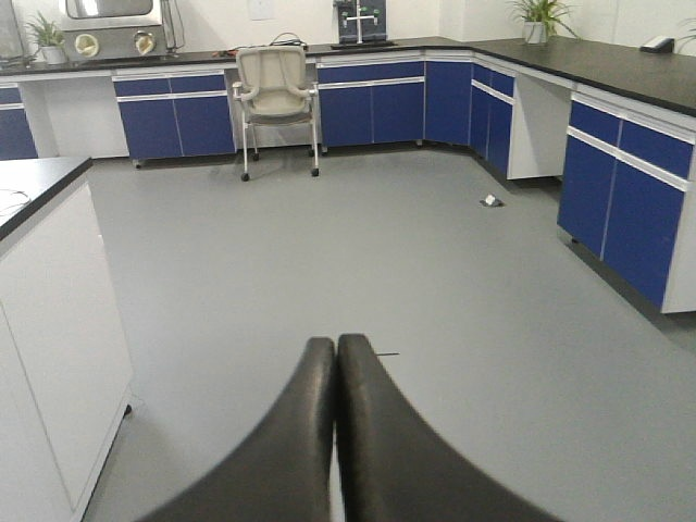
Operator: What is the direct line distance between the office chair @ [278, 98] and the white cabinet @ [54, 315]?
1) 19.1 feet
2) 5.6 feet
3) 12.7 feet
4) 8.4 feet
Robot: 4)
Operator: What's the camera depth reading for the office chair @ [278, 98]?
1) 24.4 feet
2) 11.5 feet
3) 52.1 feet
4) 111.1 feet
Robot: 2)
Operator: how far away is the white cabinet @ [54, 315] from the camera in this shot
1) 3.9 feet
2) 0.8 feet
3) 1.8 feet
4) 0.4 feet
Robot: 1)
